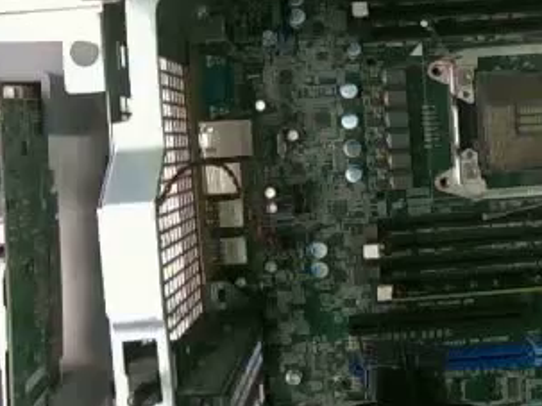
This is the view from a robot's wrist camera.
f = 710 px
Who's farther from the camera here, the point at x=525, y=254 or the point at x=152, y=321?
point at x=525, y=254
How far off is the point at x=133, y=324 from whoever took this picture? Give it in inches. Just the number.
8.4
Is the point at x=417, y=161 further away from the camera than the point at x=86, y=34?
yes
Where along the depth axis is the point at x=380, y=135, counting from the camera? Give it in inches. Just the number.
13.6
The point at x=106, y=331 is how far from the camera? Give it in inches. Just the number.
15.5
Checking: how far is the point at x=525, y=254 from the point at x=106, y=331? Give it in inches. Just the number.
8.7
